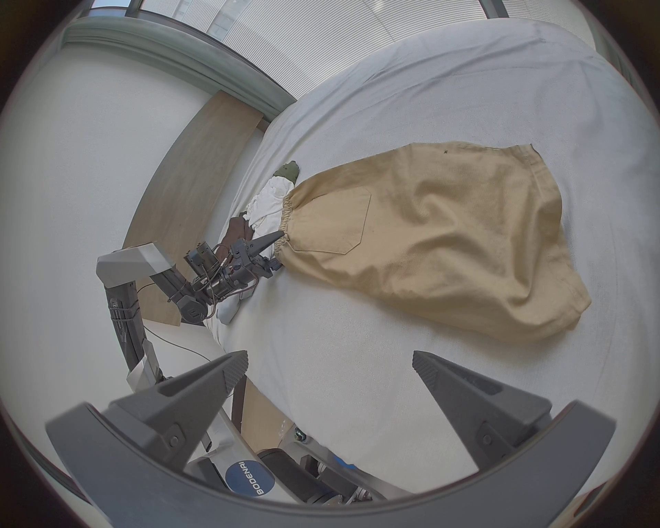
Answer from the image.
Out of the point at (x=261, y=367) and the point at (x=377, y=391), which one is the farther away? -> The point at (x=261, y=367) lies farther out.
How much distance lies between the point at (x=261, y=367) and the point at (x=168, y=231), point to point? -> That's roughly 85.2 centimeters.
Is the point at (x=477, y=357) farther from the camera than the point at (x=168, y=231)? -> No
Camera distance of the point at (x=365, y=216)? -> Maybe 26.3 centimeters.
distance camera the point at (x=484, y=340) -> Estimated at 13.9 centimeters.
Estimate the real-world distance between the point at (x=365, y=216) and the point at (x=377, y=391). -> I'd say 24.7 centimeters.
